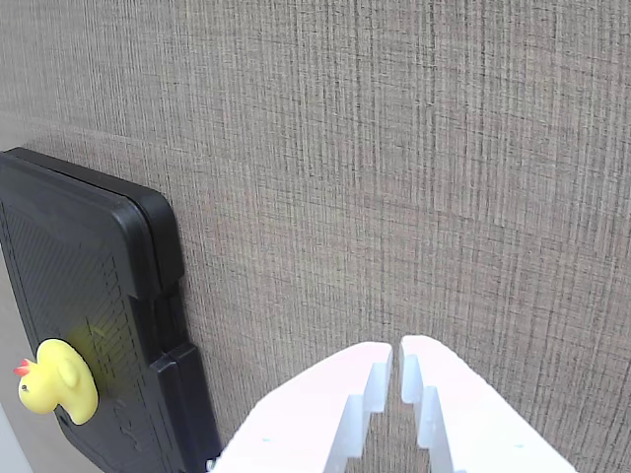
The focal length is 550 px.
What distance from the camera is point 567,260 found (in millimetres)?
97

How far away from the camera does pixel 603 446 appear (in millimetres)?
109

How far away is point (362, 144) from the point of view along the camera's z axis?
11.1 centimetres

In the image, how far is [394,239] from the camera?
0.117 m

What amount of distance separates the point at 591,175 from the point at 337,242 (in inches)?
2.39

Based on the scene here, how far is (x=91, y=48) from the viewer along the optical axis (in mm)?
149

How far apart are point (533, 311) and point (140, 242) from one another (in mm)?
104

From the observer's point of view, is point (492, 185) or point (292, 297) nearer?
point (492, 185)

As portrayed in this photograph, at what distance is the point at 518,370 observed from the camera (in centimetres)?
11.3

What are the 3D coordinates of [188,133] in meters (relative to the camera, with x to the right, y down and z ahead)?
(-0.045, -0.027, 0.138)

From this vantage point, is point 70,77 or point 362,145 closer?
point 362,145

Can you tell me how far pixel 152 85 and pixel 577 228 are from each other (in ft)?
0.379

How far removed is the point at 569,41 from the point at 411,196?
46 millimetres

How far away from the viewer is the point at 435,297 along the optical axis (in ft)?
0.384

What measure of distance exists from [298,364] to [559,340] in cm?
7.7

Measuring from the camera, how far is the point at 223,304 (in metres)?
0.157

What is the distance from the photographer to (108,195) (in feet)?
0.468

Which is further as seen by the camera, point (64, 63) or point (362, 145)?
point (64, 63)

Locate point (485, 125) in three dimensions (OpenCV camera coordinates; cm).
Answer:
(2.4, -2.0, 9.5)

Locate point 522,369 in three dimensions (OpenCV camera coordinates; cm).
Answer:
(3.7, 3.0, 11.2)

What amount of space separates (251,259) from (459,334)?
0.060m
